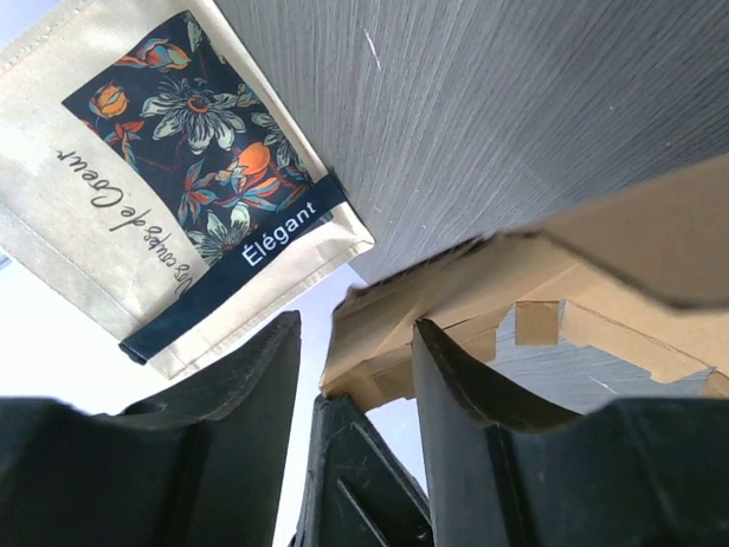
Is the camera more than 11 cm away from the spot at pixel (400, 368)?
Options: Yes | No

Yes

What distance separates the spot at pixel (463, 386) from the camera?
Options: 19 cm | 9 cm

9 cm

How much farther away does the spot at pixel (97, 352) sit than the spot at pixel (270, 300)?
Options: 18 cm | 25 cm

18 cm

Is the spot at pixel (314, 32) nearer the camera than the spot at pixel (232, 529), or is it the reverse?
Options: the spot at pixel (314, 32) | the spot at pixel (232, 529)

the spot at pixel (232, 529)

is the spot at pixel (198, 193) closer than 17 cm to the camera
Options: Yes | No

No

